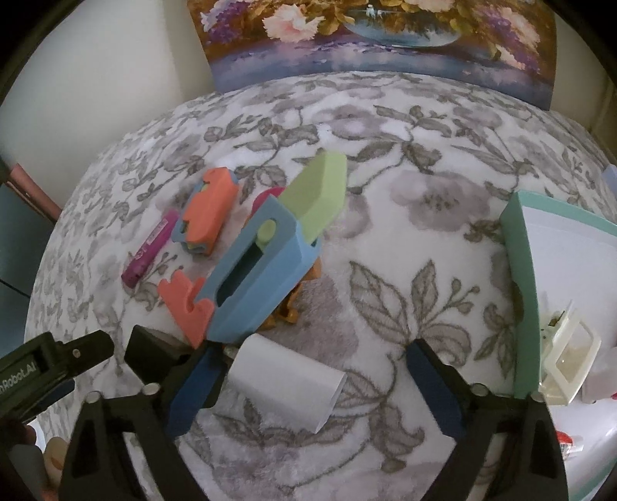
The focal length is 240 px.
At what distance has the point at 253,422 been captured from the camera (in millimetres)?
111

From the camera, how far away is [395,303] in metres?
0.12

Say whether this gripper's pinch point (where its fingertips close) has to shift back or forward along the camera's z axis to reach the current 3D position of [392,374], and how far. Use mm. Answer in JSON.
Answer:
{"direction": "back", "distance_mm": 20}

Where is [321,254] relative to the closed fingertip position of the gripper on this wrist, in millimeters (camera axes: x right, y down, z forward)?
(4, -47, 14)

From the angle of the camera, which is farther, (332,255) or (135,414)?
(332,255)

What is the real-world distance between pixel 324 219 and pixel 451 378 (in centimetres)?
7.9

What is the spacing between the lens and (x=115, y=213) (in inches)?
8.85

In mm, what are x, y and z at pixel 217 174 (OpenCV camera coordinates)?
(-76, -78, 166)

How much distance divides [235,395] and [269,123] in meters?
0.25

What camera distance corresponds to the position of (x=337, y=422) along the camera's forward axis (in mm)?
104

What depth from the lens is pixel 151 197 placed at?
0.21m

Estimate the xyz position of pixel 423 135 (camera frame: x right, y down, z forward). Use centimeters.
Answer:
(9.9, -12.3, 17.1)

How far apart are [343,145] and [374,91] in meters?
0.12

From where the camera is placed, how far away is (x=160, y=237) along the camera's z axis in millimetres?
171

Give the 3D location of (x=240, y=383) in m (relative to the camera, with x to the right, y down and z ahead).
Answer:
(-0.029, 0.044, 0.083)

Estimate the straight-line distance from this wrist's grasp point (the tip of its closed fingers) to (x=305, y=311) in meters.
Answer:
0.01

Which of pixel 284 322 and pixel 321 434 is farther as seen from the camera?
pixel 284 322

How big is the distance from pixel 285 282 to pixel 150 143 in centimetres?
39.7

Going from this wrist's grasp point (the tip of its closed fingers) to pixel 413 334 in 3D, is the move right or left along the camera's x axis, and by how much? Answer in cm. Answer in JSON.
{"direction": "right", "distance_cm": 5.2}

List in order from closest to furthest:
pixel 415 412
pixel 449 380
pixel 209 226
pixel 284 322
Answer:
1. pixel 449 380
2. pixel 415 412
3. pixel 284 322
4. pixel 209 226

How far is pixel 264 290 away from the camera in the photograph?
3.68 inches

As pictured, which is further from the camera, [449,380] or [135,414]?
[449,380]

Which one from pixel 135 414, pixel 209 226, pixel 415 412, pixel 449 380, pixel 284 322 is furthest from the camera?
pixel 209 226

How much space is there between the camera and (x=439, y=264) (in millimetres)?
127

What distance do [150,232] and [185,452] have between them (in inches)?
7.42

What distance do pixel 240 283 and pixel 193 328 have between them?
39 mm

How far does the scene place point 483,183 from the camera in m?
0.14
